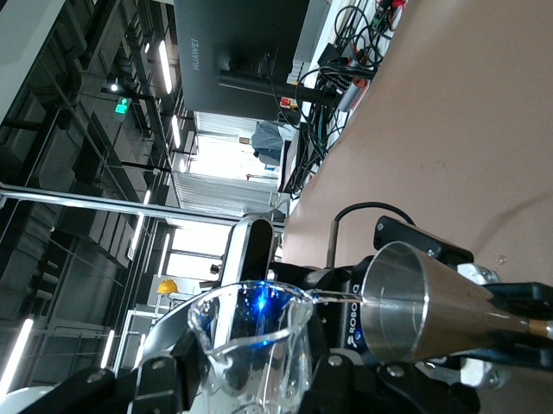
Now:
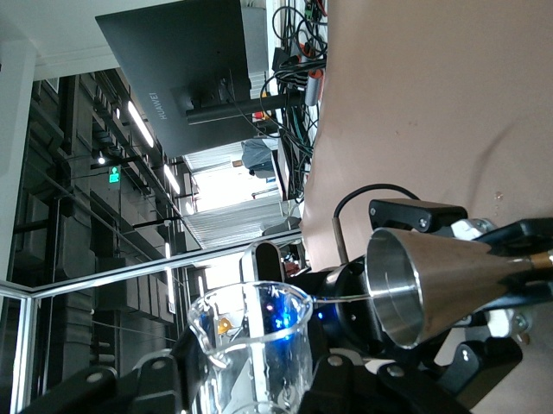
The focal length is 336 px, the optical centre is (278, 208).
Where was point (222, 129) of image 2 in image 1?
[247, 101]
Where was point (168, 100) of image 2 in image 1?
[207, 53]
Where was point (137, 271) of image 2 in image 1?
[111, 206]
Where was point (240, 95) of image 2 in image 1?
[278, 75]
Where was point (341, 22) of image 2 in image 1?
[406, 42]
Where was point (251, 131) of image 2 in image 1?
[275, 114]
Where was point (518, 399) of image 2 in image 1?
out of view
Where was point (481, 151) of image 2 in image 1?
[501, 212]
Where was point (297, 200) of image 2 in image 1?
[292, 196]
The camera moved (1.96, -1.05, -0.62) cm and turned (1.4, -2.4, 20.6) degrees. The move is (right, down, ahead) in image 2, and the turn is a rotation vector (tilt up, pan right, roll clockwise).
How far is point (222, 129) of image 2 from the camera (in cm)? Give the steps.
Same point in image 1: (247, 101)
Lens distortion: small
Corrected for the turn = (247, 101) rotated by (-1.4, 2.4, -20.6) degrees = (227, 125)
Parallax in x = 227 - 222 = 5 px, too small to triangulate
Depth ~ 110.2 cm
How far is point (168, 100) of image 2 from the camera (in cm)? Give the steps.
Same point in image 1: (207, 53)
Lens distortion: small
Corrected for the turn = (207, 53) rotated by (-1.4, 2.4, -20.6) degrees = (175, 96)
Parallax in x = 175 - 168 = 7 px, too small to triangulate
Depth ~ 93.5 cm
